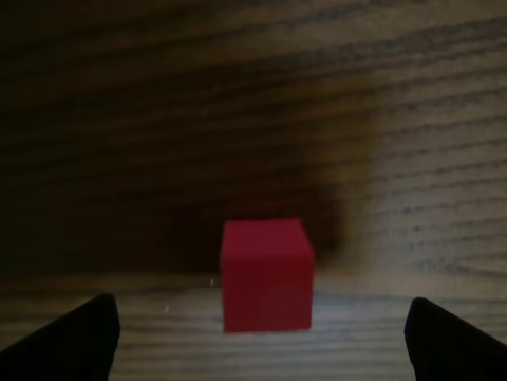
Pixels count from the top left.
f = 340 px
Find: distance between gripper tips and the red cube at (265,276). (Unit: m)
0.013 m

